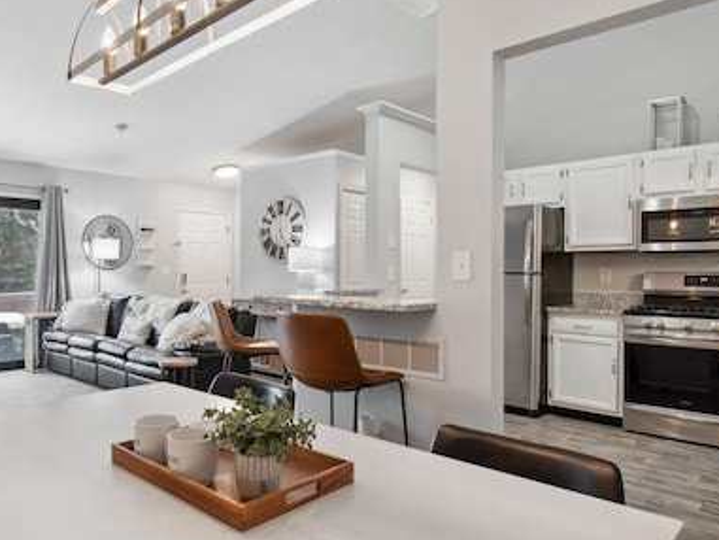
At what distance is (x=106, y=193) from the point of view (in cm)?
669

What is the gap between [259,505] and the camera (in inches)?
39.5

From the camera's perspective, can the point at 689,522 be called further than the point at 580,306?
No

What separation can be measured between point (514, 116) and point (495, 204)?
3521mm

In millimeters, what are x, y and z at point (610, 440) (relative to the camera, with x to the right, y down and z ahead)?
(1711, 1201, 4236)

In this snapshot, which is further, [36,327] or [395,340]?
[36,327]

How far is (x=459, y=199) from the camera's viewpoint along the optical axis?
2648 millimetres

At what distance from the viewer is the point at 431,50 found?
516cm

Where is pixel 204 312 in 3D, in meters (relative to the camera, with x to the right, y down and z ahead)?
(-1.50, 0.41, 5.11)

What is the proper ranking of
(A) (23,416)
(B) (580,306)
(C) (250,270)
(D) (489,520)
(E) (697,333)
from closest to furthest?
(D) (489,520) < (A) (23,416) < (E) (697,333) < (B) (580,306) < (C) (250,270)

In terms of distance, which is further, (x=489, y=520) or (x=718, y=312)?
(x=718, y=312)

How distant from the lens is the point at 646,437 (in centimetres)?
439

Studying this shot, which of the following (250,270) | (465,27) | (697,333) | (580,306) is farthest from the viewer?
(250,270)

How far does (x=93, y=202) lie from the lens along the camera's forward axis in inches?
258

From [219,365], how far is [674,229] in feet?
12.3

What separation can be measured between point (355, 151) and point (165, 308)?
3244 mm

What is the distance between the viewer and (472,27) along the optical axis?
2.64 meters

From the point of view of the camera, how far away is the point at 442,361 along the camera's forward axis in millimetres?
2721

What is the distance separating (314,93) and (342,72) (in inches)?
16.7

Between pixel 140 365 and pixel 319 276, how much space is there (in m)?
2.25

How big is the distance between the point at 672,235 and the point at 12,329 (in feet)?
21.5

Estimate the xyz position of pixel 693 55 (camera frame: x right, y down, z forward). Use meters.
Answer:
(2.63, -1.73, 4.98)

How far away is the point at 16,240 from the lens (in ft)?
19.3
